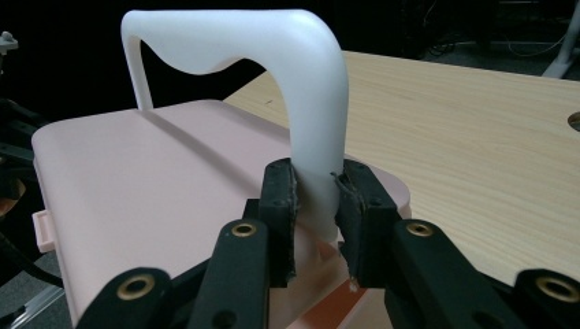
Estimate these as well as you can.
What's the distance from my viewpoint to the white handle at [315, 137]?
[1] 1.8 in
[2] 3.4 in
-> 2
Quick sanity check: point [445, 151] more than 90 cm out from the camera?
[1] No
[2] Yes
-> 1
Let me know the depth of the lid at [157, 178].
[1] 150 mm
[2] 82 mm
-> 1
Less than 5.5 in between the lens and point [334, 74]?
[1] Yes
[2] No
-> 1
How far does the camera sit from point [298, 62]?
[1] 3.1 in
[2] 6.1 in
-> 1
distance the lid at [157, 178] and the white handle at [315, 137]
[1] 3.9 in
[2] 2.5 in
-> 1
